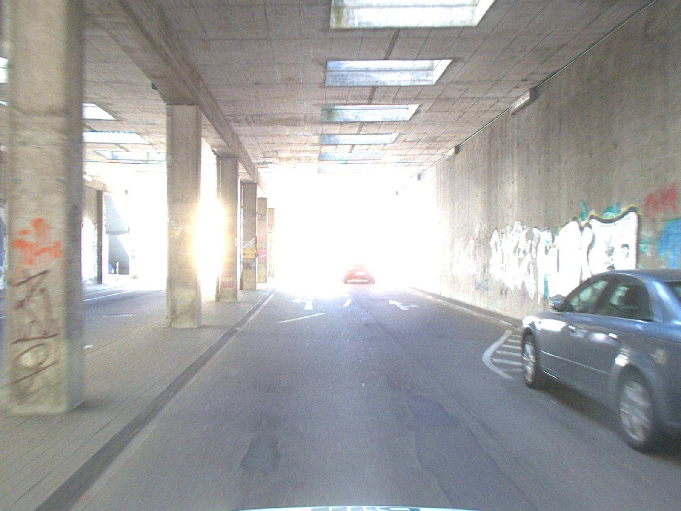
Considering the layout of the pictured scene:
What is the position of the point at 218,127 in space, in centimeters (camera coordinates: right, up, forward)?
(-283, 284, 1592)

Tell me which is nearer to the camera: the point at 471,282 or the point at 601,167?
the point at 601,167

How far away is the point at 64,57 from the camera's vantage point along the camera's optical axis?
6.05 m

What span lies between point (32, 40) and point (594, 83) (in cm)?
947

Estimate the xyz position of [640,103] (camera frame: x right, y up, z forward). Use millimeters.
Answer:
(4531, 2190, 10438)

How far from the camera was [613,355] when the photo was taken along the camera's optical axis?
619 centimetres

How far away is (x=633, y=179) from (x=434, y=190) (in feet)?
55.4

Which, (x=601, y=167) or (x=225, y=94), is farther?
(x=225, y=94)

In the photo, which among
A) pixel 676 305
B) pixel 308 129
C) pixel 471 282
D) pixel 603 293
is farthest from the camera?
pixel 471 282

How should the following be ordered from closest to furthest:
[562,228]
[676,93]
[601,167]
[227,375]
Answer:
[227,375] → [676,93] → [601,167] → [562,228]

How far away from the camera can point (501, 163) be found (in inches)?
708

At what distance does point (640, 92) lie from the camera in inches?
412

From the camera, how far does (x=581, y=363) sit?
6.81m

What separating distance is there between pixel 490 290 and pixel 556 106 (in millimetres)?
6339

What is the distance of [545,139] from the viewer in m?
14.6

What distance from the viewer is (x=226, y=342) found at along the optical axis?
11887 mm

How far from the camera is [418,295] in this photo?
26766 mm

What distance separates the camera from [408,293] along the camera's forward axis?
92.3 ft

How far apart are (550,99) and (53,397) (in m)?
11.6

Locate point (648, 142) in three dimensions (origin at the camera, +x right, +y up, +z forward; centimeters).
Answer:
(455, 160, 1022)

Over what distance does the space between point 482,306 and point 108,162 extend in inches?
609

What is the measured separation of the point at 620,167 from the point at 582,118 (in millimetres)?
1811

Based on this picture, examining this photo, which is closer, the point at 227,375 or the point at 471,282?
the point at 227,375
